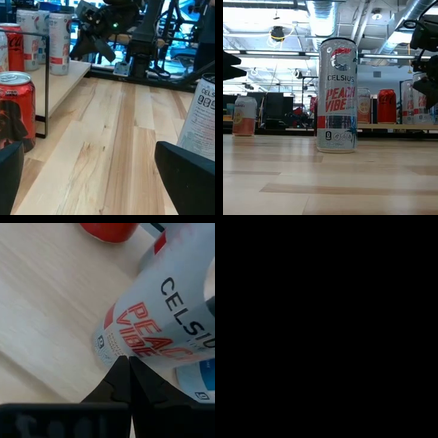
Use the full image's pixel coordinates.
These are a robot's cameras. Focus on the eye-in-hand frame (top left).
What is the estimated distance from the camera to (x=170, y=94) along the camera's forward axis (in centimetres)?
69.0

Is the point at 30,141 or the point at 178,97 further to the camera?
the point at 178,97

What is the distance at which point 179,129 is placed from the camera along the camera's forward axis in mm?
488

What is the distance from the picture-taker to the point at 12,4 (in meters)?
3.198

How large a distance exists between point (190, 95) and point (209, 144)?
0.422 meters

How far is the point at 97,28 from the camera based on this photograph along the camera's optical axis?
0.506 metres

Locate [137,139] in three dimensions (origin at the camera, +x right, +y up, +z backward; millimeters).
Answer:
(54, -61, -419)

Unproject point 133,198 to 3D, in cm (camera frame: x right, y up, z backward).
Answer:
(3.2, -11.9, -28.4)

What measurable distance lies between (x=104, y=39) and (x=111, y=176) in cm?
31.5

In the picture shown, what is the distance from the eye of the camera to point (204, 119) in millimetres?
295

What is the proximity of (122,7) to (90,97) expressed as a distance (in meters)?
0.227

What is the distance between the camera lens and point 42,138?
37.0 cm

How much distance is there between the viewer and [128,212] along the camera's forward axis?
26.3cm

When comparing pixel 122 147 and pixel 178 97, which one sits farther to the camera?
pixel 178 97

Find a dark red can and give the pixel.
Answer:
(13, 111)

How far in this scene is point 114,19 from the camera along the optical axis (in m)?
0.500

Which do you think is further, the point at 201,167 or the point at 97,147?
the point at 97,147

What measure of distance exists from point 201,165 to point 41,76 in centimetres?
49.0
